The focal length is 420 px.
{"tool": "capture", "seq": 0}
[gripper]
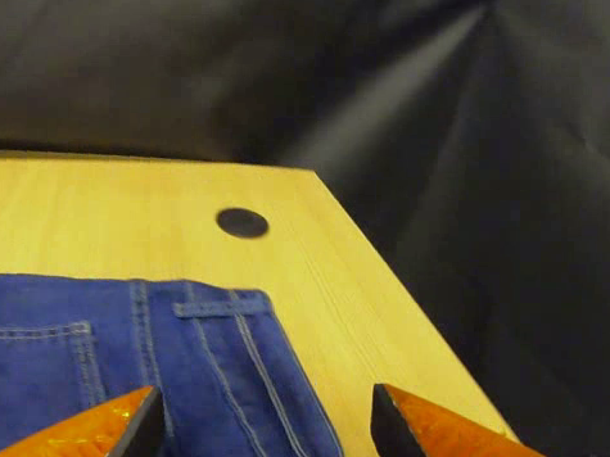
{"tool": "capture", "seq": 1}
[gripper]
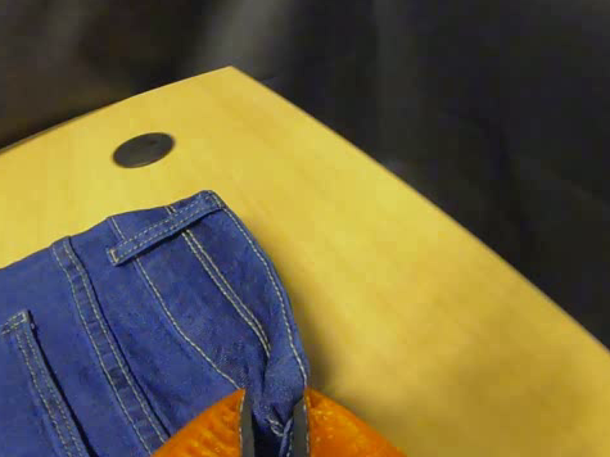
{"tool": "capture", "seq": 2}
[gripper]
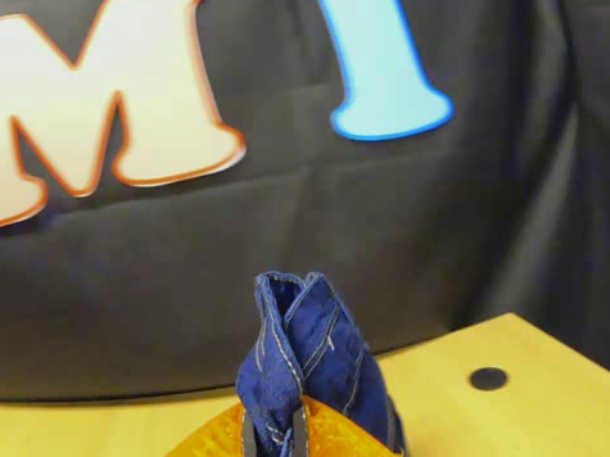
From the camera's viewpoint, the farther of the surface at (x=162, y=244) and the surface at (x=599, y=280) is the surface at (x=599, y=280).
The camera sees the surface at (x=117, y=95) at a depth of 0.453m.
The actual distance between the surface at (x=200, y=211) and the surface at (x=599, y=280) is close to 0.709m.
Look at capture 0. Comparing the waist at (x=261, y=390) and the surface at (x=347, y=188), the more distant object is the surface at (x=347, y=188).
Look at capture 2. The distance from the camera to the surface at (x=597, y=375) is 0.433m.
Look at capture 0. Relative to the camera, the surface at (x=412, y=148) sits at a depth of 0.625m.
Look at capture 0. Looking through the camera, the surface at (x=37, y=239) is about 0.285m away.
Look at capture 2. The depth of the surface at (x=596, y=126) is 0.588m.
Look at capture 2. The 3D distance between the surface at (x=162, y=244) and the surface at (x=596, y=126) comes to 0.765m.
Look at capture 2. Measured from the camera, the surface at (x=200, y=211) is 0.525m away.
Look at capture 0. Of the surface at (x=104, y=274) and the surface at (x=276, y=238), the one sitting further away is the surface at (x=276, y=238).
